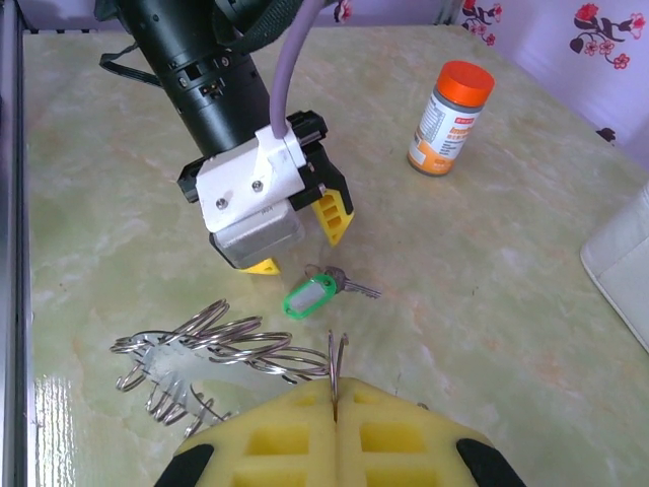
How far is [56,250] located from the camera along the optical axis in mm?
304

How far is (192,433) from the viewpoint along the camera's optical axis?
242 millimetres

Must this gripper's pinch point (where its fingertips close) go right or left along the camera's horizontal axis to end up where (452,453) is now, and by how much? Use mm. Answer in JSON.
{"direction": "right", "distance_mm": 17}

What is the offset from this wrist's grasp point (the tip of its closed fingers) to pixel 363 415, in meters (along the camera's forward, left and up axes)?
(-0.021, -0.005, 0.005)

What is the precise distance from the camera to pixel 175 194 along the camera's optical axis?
360mm

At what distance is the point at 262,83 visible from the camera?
244 mm

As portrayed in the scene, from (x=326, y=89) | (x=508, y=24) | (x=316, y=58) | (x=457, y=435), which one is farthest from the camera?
(x=508, y=24)

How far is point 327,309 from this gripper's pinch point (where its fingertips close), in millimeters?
220

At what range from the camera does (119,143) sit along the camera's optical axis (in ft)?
1.274

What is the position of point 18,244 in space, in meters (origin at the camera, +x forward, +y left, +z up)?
(0.305, 0.241, 0.000)

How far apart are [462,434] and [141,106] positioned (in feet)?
1.535

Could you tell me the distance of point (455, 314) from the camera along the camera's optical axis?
33.0 centimetres

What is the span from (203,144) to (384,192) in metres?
0.217

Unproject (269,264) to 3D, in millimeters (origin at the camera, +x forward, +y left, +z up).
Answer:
(294, 43, -15)

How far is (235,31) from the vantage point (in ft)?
0.677

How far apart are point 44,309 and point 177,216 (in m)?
0.121

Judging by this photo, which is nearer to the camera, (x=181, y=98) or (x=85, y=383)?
(x=181, y=98)

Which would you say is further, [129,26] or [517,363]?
[517,363]

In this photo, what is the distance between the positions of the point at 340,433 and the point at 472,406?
25.4cm

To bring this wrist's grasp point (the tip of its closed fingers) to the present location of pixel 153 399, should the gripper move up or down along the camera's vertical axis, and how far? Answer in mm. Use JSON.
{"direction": "down", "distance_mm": 62}

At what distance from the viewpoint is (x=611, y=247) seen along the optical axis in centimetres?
36.2

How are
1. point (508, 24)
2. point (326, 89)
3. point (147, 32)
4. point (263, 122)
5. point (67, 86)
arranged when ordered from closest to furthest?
point (147, 32)
point (263, 122)
point (67, 86)
point (326, 89)
point (508, 24)

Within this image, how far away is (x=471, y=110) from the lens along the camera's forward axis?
37.4 centimetres

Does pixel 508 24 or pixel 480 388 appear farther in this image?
pixel 508 24

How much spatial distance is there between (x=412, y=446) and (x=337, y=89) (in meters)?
0.509

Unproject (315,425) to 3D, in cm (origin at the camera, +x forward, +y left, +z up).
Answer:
(6.9, 0.2, -3.2)

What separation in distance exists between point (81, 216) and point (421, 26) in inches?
25.59
